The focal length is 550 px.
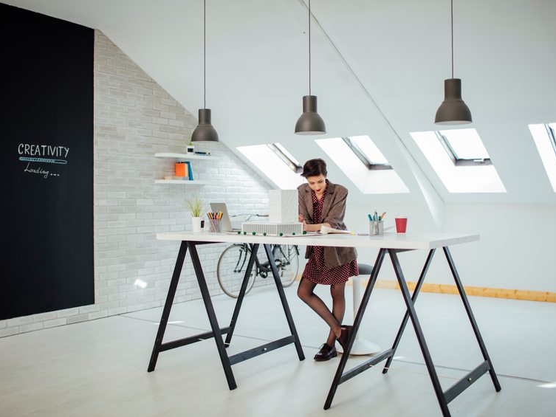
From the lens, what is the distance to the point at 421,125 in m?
5.46

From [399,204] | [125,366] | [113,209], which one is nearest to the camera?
[125,366]

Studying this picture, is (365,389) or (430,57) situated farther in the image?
(430,57)

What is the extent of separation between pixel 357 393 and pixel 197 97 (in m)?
3.98

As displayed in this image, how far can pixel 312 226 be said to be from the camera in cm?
360

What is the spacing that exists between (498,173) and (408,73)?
5.65 ft

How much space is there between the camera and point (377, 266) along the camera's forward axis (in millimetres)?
2955

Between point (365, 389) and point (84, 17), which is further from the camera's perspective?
point (84, 17)

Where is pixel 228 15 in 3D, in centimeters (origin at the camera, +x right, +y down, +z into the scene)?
(-43, -167, 476)

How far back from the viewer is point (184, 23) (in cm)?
510

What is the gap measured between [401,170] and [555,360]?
8.92ft

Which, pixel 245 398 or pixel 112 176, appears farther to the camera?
pixel 112 176

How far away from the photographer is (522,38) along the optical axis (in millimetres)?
4061

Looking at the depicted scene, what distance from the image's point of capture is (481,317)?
5.22 m

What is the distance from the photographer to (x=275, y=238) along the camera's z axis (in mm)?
3232

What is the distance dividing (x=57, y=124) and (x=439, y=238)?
3734 millimetres

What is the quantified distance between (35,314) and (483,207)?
15.9 feet

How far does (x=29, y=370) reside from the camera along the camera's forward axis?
12.3 ft

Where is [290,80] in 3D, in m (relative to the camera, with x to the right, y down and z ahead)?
(0.12, -1.25, 5.36)

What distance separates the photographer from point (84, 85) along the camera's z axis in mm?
5369

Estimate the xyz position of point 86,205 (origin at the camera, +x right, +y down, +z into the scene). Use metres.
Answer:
(-1.86, -0.03, 5.34)

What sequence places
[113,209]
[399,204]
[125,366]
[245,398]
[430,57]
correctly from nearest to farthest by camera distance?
[245,398]
[125,366]
[430,57]
[113,209]
[399,204]

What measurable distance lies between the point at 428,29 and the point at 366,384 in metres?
2.67
